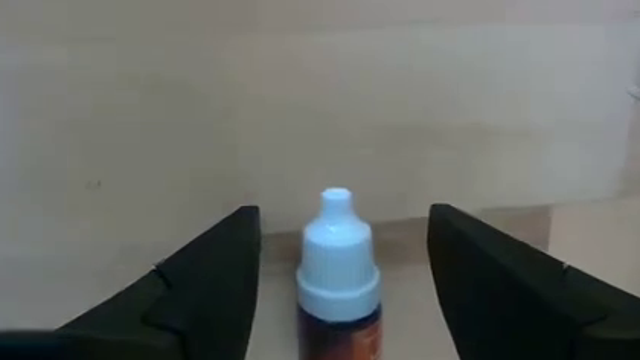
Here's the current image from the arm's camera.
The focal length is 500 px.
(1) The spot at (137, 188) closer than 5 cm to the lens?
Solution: no
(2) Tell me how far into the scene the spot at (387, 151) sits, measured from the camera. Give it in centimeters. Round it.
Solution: 11 cm
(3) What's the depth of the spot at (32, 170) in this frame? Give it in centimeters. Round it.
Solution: 10 cm
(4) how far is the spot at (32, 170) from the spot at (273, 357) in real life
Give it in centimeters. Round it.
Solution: 7 cm
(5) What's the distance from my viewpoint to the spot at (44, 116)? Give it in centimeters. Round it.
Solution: 10 cm
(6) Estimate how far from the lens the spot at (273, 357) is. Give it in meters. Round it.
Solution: 0.13 m
